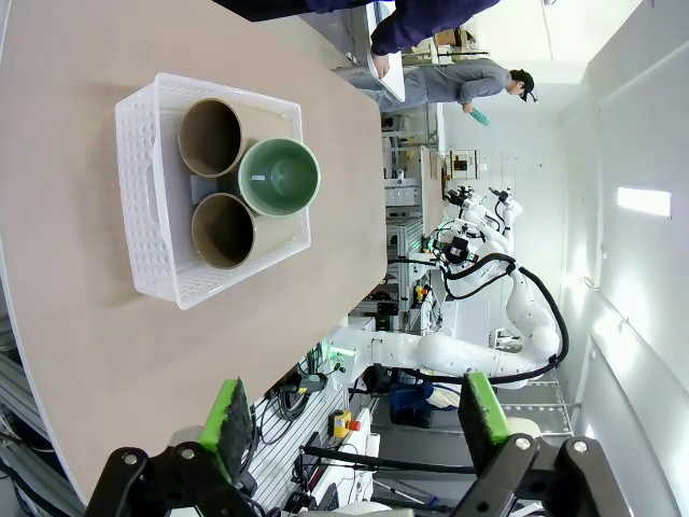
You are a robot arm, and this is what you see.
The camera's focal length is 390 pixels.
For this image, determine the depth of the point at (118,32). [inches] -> 13.0 inches
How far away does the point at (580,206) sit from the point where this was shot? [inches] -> 170.1 inches
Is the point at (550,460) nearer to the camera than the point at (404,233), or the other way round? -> the point at (550,460)
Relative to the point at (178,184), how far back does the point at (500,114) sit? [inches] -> 172.4 inches
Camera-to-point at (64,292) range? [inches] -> 11.8 inches
